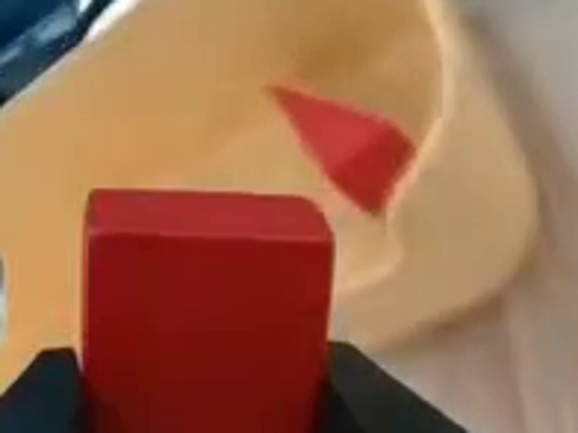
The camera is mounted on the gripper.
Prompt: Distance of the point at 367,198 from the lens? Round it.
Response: About 13 inches.

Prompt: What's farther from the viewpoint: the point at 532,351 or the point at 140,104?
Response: The point at 140,104.

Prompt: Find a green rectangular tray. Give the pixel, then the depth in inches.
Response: Not in frame.

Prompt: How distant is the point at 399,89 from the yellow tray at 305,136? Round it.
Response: About 2 inches.

